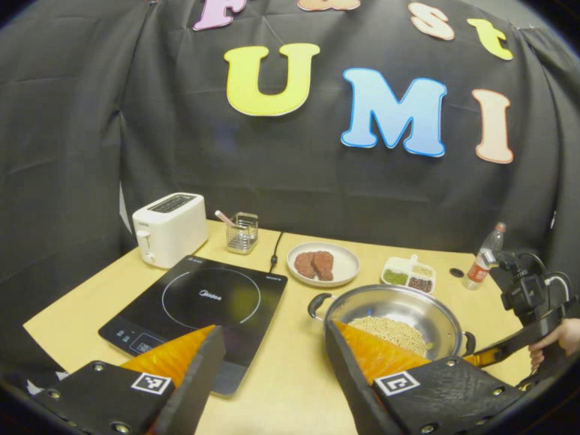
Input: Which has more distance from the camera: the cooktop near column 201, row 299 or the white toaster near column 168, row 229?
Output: The white toaster
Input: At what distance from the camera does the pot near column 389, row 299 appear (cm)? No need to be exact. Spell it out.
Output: Fifty-one centimetres
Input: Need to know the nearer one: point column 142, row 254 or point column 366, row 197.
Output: Point column 142, row 254
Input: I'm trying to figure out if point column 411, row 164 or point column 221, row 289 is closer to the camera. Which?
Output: Point column 221, row 289
